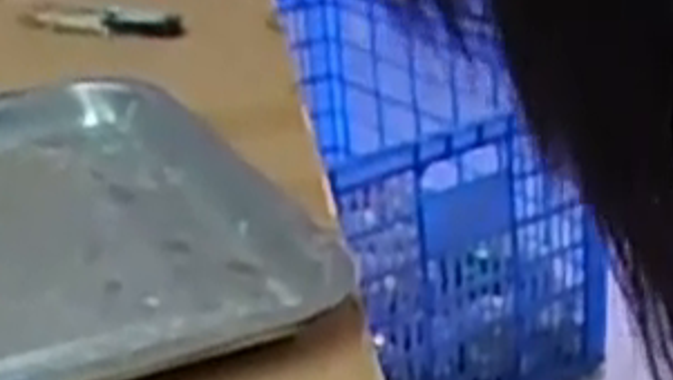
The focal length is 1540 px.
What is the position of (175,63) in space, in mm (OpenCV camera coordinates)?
(-100, -79, 971)

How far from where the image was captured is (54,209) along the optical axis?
70.8 centimetres

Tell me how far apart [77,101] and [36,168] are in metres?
0.058

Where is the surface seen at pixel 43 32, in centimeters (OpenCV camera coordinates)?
(-18.3, -9.8, 97.7)

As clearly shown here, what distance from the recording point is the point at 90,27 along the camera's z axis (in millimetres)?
952

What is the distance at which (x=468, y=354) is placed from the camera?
204.1 cm

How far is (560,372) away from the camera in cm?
207.6

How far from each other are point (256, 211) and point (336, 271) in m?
0.069

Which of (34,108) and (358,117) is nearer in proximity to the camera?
(34,108)

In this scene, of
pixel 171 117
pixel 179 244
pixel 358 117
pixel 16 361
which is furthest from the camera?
pixel 358 117

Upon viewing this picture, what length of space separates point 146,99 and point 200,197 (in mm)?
130

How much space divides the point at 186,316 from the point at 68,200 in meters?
0.145

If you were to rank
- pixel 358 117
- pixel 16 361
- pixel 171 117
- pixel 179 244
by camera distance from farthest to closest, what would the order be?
pixel 358 117 > pixel 171 117 > pixel 179 244 > pixel 16 361

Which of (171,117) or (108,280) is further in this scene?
(171,117)

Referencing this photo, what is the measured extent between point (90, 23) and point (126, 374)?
0.446 m

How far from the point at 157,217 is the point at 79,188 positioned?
62 millimetres

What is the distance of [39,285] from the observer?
63.2 centimetres

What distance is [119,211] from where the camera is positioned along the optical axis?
2.269 ft

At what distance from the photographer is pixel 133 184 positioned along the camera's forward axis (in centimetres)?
71.8

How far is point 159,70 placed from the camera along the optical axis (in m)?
0.983

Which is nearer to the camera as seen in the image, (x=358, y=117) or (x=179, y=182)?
(x=179, y=182)

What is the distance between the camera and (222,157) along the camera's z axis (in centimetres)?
70.6

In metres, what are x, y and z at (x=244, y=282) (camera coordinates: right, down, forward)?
(-0.037, 0.038, 0.629)
